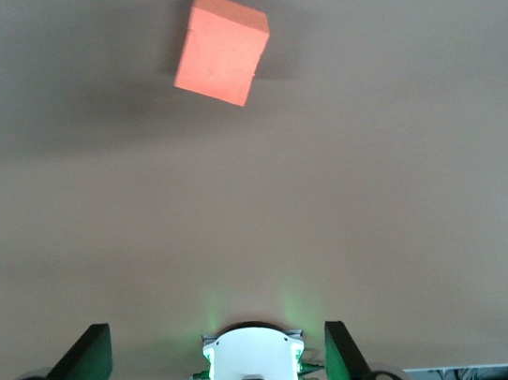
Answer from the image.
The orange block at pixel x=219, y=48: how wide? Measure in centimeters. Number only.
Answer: 5.8
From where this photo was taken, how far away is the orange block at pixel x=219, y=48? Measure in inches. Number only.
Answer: 10.8
